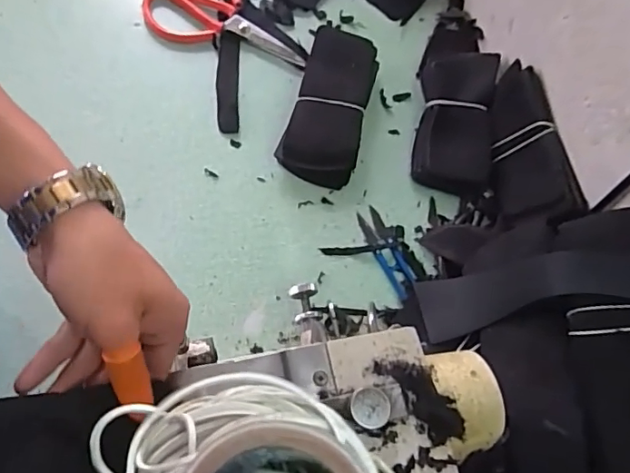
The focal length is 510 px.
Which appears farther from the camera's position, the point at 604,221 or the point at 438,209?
the point at 438,209

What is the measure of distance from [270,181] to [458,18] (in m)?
0.280

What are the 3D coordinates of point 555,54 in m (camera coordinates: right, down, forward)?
(0.204, -0.154, 0.491)

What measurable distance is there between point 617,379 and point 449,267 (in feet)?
0.559

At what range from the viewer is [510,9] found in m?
0.553

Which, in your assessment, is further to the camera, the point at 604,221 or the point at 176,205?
the point at 176,205

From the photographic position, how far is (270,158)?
1.720 feet

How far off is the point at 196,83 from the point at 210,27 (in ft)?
0.233

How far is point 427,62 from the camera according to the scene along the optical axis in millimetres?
567

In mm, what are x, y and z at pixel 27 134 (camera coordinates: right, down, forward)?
(-150, -53, 256)

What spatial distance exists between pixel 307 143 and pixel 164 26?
21.6 cm

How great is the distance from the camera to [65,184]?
0.251m

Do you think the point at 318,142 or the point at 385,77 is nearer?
the point at 318,142

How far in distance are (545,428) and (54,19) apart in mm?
604

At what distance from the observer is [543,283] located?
396 millimetres

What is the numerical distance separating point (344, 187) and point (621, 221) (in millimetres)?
232

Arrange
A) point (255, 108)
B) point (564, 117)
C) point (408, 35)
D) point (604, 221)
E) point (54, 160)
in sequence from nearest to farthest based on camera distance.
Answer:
1. point (54, 160)
2. point (604, 221)
3. point (564, 117)
4. point (255, 108)
5. point (408, 35)

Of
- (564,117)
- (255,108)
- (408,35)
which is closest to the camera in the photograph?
(564,117)

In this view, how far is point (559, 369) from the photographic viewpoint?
1.223 feet

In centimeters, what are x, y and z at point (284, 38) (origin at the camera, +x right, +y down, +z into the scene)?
(-3.6, -21.1, 57.4)

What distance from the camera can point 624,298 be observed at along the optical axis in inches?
14.53

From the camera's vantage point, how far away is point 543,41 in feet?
1.643

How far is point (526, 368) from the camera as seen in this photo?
383 millimetres
